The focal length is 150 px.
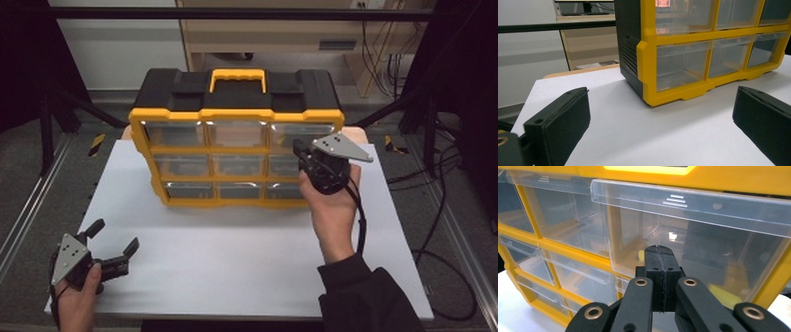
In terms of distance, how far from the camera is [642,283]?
0.07 meters

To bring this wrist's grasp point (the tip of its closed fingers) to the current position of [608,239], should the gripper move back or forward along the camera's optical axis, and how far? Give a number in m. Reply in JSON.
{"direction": "forward", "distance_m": 0.030}

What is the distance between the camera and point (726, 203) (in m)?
0.07

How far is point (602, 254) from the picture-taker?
0.536 feet

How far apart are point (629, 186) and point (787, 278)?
0.357ft

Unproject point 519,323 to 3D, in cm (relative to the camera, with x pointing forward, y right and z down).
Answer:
(32.1, -26.9, 16.0)

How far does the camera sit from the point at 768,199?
2.33 inches

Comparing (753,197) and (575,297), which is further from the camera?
(575,297)

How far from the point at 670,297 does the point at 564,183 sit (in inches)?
4.76

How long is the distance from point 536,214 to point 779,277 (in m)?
0.23

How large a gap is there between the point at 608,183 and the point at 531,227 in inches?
6.33

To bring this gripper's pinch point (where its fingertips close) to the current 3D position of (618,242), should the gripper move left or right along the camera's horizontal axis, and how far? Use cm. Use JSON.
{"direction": "left", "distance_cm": 3.2}

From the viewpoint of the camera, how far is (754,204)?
0.06m

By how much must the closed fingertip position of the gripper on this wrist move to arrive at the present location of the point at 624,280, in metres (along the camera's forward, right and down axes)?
(0.042, -0.029, 0.026)

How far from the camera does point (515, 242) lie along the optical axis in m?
0.22

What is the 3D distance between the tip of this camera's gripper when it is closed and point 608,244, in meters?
0.06

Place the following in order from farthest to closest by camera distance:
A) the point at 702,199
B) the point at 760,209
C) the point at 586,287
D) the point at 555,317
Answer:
the point at 555,317
the point at 586,287
the point at 702,199
the point at 760,209

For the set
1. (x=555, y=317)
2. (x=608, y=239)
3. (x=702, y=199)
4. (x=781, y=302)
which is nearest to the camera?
(x=702, y=199)

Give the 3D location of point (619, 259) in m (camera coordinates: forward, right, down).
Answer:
(0.149, -0.024, 0.011)

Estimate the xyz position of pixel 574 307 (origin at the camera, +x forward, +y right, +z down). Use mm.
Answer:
(248, -116, 97)

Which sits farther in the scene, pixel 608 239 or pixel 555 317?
pixel 555 317

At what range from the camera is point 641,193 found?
0.313 feet

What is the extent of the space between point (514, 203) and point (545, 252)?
0.234ft

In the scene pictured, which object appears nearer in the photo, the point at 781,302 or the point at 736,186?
the point at 736,186

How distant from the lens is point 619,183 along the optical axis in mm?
98

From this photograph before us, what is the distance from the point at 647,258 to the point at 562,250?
0.437 feet

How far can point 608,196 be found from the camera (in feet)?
0.35
